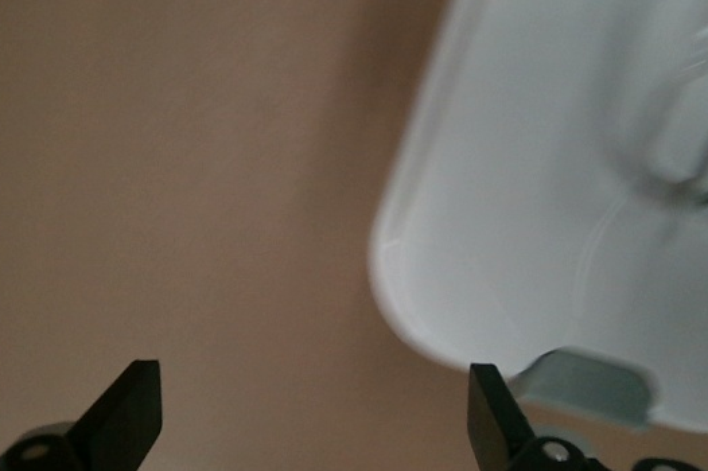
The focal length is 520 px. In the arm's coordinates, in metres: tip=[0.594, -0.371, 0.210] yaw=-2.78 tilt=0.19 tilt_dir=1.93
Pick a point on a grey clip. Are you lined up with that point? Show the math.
Grey clip: pixel (595, 381)
Where the gripper would land: (326, 276)
Offset right in the image ≈ 0.123 m
Offset up in the image ≈ -0.055 m
Image right, in the arm's axes = (cos(yaw), sin(yaw)) = (cos(-2.78), sin(-2.78)) = (-0.935, -0.354)
Image up, in the arm's axes = (-sin(yaw), cos(yaw)) = (0.354, -0.935)
Move = offset right × image right + offset up × image up = 0.123 × (-0.935, -0.354) + (-0.055) × (0.354, -0.935) = (-0.134, 0.008) m
Target = tip + move = (0.594, -0.371) + (-0.134, 0.008) = (0.460, -0.363) m
Length of the move = √((-0.134)² + 0.008²) = 0.134 m
Lined up (within 0.02 m)? 0.134 ≥ 0.02, so no
